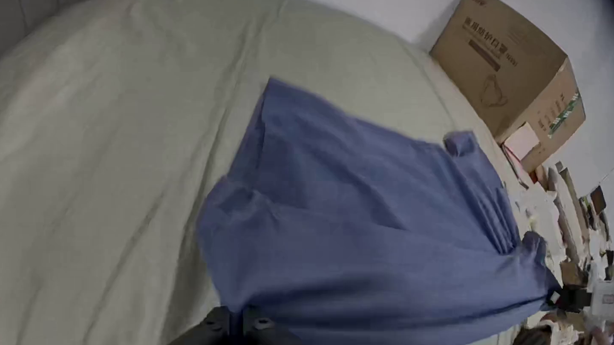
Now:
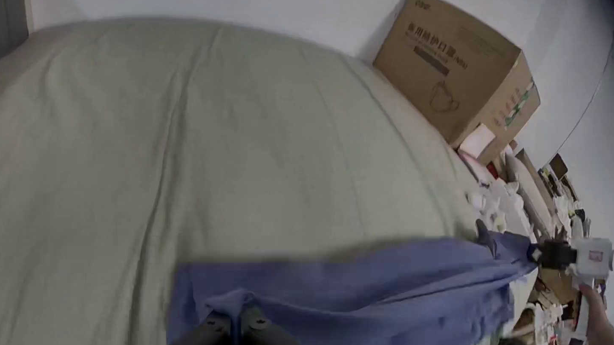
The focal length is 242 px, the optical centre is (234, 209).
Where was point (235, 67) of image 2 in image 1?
[301, 28]
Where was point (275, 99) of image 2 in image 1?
[336, 56]
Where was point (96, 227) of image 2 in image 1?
[182, 113]
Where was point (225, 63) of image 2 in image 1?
[292, 24]
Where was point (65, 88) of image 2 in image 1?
[149, 24]
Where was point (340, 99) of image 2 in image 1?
[394, 70]
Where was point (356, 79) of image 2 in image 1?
[412, 60]
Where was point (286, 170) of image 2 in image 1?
[342, 105]
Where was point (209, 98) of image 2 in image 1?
[279, 46]
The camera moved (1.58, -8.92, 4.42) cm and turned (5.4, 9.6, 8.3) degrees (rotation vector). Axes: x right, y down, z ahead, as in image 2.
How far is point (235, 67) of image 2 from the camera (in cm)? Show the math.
In image 1: (301, 28)
Lens distortion: too large to triangulate
Depth by eye ≈ 46.6 cm
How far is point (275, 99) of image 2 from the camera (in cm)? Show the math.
In image 1: (336, 56)
Lens distortion: too large to triangulate
Depth by eye ≈ 41.3 cm
